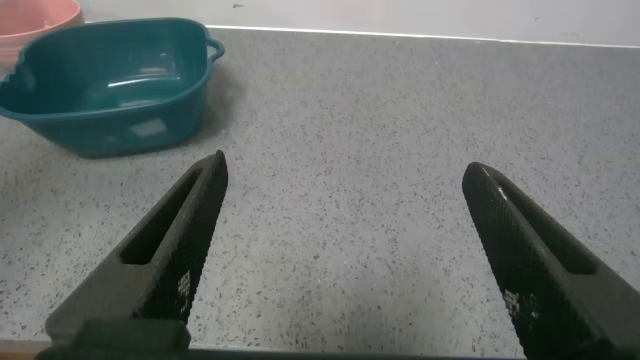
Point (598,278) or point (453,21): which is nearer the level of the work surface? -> point (453,21)
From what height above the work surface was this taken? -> 10.2 inches
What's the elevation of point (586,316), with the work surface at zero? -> 7.7 inches
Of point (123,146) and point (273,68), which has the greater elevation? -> point (123,146)
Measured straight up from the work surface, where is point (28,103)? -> 2.1 inches
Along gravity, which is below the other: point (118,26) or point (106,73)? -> point (106,73)
